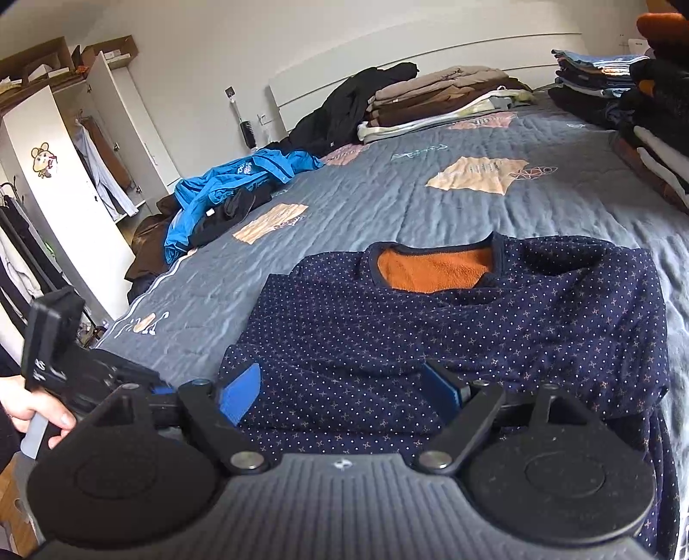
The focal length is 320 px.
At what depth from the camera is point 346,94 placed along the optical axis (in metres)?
1.098

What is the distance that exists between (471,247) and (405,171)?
41.4cm

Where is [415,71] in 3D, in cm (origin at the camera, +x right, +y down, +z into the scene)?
(29.0, -86.0, 102.5)

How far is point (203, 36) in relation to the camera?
55.05 inches

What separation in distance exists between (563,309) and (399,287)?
191 millimetres

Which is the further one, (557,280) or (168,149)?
(168,149)

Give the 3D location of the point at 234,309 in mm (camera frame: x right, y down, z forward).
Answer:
(-170, 30, 486)

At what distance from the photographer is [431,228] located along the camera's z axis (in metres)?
0.460

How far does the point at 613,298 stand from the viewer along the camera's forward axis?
0.193m

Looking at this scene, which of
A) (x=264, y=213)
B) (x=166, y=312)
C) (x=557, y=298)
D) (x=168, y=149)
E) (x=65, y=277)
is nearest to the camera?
(x=557, y=298)

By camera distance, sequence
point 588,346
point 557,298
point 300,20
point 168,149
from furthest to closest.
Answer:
1. point 168,149
2. point 300,20
3. point 557,298
4. point 588,346

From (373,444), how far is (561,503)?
0.203 meters

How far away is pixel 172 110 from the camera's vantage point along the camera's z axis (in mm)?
1814

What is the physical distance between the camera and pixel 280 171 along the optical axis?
102.0 cm

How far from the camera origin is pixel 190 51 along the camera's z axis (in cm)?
148.2

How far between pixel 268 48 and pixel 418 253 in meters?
1.727

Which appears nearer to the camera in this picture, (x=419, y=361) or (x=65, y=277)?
(x=419, y=361)

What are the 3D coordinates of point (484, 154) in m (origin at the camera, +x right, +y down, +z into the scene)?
(0.332, -0.314, 0.643)

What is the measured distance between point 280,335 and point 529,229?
34.1 centimetres

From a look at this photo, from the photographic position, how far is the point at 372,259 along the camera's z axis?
427mm

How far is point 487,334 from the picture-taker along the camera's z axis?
24.6 centimetres

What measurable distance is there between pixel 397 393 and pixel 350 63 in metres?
1.610

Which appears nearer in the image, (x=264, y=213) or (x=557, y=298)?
(x=557, y=298)
